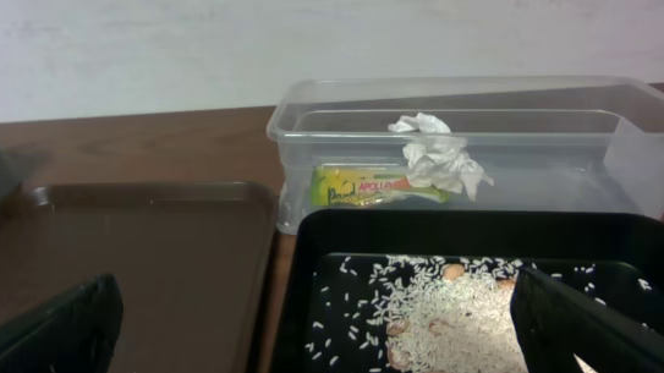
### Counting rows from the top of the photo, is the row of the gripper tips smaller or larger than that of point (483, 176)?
larger

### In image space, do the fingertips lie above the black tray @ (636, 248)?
no

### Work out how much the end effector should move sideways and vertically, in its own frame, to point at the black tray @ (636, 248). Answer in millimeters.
right 246 millimeters, down 113 millimeters

